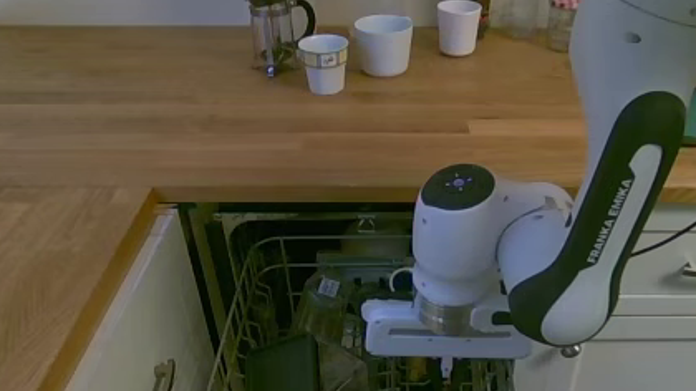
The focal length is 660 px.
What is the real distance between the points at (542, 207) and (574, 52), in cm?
16.2
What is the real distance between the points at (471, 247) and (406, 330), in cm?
17.0
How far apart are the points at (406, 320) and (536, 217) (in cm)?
19.6
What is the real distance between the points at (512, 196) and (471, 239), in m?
0.06
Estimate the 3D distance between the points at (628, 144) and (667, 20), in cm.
9.2
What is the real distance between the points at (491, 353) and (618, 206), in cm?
29.9
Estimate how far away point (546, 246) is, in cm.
61.2
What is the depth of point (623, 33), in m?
0.49
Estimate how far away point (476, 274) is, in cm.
66.1
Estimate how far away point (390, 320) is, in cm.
74.5
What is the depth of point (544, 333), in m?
0.60
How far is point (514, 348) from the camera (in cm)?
76.9
